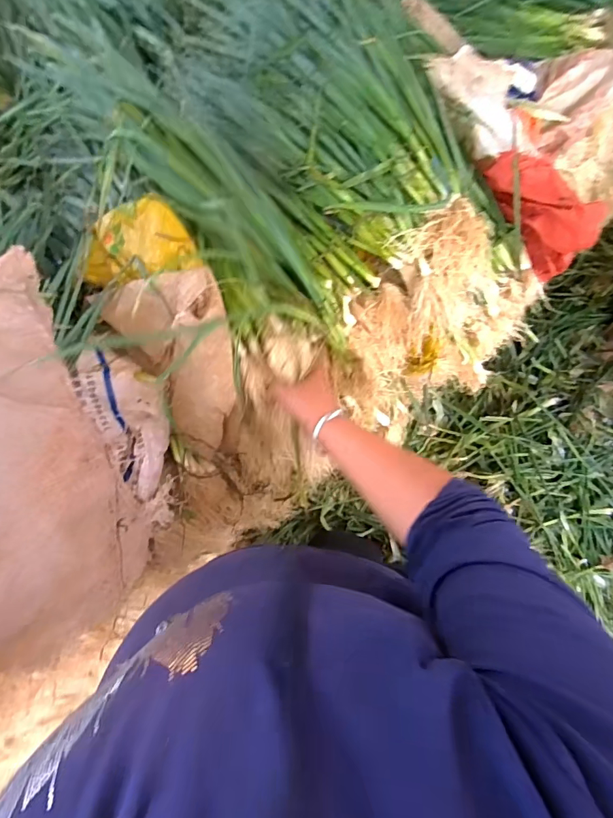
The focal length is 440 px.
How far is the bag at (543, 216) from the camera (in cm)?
75.8
